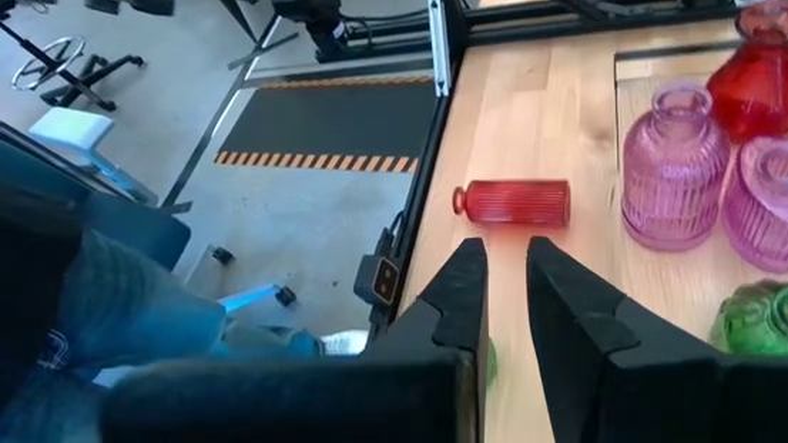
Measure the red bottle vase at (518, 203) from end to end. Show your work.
Actual size ≈ 14.0 cm
Opposite edges: (452, 203), (569, 203)
Size in pixels = 569 - 452 = 117 px
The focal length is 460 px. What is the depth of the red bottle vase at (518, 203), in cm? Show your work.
Distance = focal length * actual size / size in pixels = 460 * 14.0 / 117 = 55.0 cm
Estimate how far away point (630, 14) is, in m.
0.66
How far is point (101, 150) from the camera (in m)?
2.43
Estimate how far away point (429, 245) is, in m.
0.57
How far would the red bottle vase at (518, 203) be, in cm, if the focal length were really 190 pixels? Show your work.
Distance = focal length * actual size / size in pixels = 190 * 14.0 / 117 = 22.7 cm
